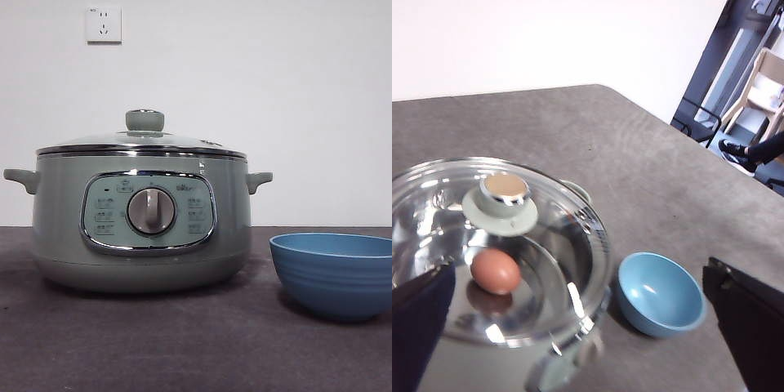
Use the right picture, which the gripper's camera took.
Question: Which one is deeper in the image, point [401, 267] or point [538, 27]?
Answer: The more distant is point [538, 27].

Question: i need the depth for point [420, 207]
I need it in meters. Round it.
Answer: Depth: 0.40 metres.

Question: Would you say the egg at [495, 270] sits under 0.2 metres away from the camera?
Answer: no

Question: For this image, determine the depth of point [660, 253]. I need it in meters. Round it.
Answer: It's roughly 0.63 metres from the lens.

Question: Can you tell if point [578, 143] is more than 0.5 metres away from the camera?
Answer: yes

